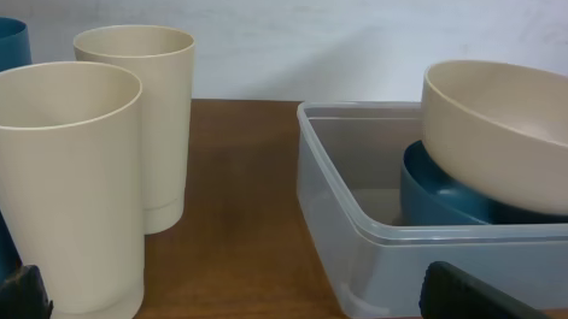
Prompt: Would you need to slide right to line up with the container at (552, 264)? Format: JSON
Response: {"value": true}

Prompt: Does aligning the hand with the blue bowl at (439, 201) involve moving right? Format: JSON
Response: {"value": true}

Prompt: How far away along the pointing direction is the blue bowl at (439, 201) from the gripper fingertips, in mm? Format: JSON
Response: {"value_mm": 176}

